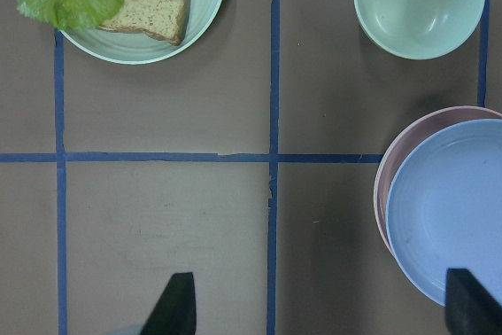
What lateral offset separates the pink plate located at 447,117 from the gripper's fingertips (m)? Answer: Right: 0.17 meters
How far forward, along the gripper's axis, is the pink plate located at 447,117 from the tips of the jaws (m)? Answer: 0.30 meters
